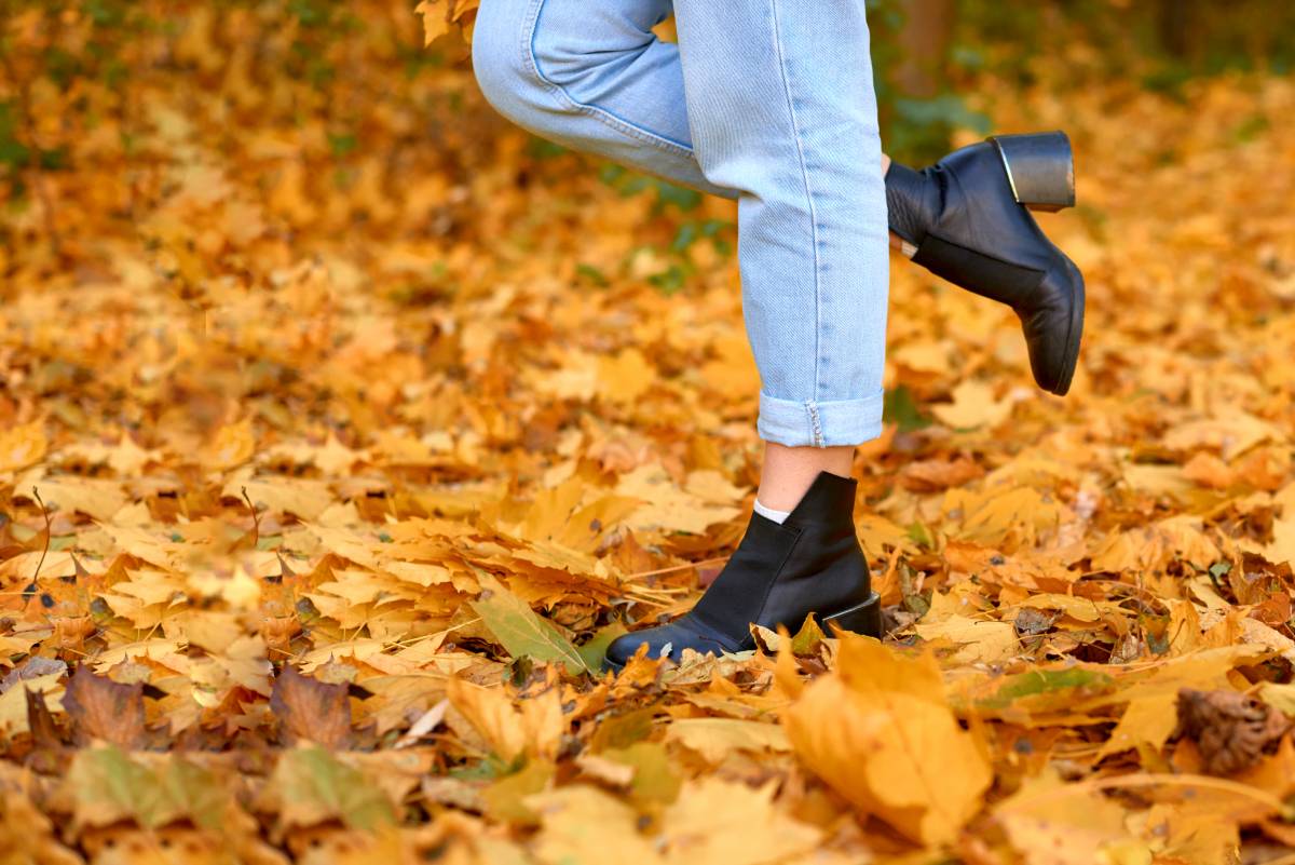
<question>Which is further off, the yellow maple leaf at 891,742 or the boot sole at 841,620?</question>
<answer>Looks like the boot sole.</answer>
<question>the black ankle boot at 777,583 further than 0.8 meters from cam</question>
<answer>yes</answer>
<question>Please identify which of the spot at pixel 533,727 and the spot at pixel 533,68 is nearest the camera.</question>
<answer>It's the spot at pixel 533,727.</answer>
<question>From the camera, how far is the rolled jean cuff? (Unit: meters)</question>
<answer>1.66 meters from the camera.</answer>
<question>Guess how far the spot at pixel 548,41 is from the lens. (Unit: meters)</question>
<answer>Roughly 1.72 meters.</answer>
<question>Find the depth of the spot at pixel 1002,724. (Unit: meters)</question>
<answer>1.51 meters.</answer>
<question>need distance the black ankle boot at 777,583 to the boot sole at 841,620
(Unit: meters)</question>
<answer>Looks like 0.08 meters.</answer>
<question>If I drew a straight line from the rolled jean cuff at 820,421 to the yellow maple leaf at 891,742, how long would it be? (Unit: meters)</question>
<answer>~0.40 meters</answer>
